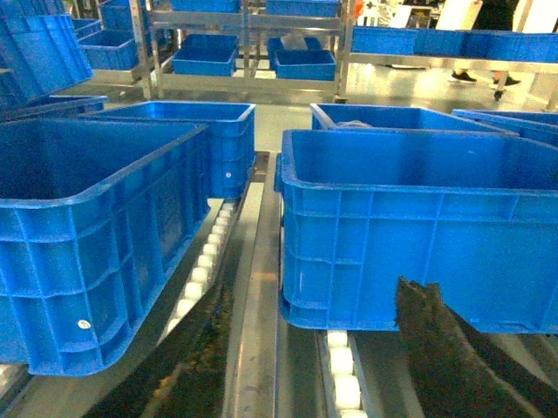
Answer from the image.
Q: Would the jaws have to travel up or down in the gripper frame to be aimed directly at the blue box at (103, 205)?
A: down
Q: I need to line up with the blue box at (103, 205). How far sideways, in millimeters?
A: left by 159 mm
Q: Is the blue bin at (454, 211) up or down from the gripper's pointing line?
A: down
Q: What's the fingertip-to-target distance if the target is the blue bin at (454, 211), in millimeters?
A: roughly 262 mm
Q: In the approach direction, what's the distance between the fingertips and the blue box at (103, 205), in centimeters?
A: roughly 18.1 cm
